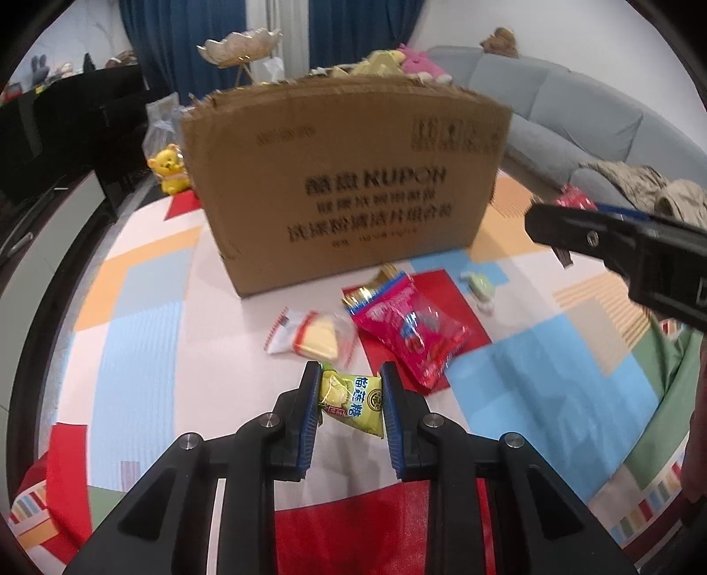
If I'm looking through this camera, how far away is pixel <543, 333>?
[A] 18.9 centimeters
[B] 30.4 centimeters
A
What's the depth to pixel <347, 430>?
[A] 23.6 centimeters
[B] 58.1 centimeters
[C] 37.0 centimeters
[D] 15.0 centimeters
D
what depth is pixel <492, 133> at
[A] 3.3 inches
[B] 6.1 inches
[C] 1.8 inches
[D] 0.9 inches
B
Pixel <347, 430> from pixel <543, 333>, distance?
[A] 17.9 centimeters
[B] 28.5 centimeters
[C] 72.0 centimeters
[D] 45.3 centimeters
A
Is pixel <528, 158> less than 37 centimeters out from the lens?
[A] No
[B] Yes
A
